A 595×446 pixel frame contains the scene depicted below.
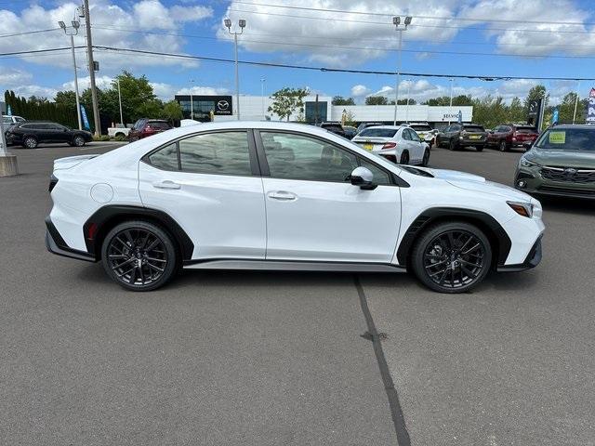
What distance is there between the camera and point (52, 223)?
430cm

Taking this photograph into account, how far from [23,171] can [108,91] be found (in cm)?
6740

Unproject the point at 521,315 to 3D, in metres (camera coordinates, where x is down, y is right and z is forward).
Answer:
(0.80, 1.94, 3.88)

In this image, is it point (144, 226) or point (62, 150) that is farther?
point (62, 150)

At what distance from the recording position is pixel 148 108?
7494 cm

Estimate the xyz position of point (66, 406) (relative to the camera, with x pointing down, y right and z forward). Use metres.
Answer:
(1.07, -1.35, 2.61)

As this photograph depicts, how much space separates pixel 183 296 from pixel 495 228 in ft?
9.78

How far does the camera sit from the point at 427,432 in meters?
2.43

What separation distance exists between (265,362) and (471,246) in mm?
2332

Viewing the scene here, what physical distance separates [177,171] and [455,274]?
282 cm

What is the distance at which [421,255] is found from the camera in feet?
13.9

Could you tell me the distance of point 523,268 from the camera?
4.28 m

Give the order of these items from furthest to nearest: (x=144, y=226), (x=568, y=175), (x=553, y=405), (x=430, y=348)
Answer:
(x=568, y=175) → (x=144, y=226) → (x=430, y=348) → (x=553, y=405)

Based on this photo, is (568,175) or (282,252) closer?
(282,252)

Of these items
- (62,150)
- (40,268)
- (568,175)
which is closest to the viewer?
(40,268)

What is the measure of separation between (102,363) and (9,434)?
2.43ft

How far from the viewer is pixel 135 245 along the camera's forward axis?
13.9 ft

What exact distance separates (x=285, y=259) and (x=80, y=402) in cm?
209

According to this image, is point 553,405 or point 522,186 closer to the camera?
point 553,405

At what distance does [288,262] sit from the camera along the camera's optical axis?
425cm

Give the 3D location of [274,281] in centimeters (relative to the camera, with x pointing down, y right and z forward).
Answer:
(60, -23, 461)

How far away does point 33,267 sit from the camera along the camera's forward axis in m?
5.01

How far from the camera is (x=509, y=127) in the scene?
27.6 metres
